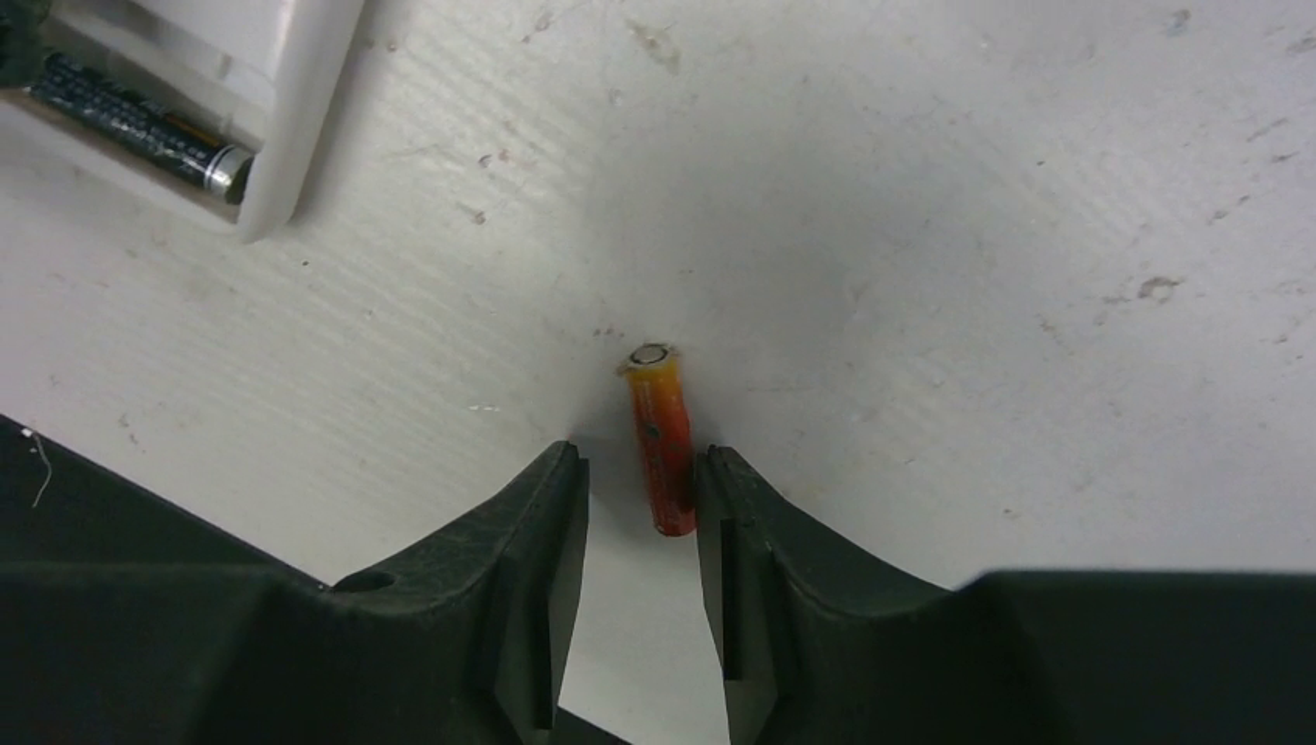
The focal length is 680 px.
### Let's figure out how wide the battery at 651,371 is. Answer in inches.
0.4 in

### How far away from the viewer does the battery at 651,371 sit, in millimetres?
137 mm

